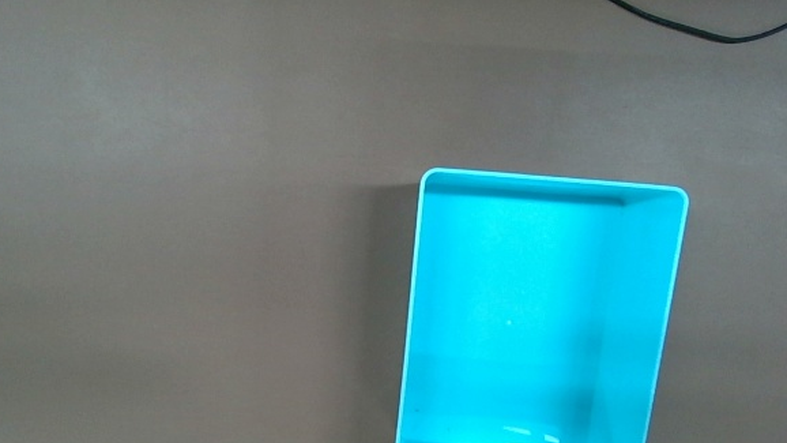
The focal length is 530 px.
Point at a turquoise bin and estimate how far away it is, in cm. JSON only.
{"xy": [543, 274], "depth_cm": 55.3}
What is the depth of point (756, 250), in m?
0.54
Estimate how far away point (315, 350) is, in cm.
57.5
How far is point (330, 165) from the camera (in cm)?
54.3
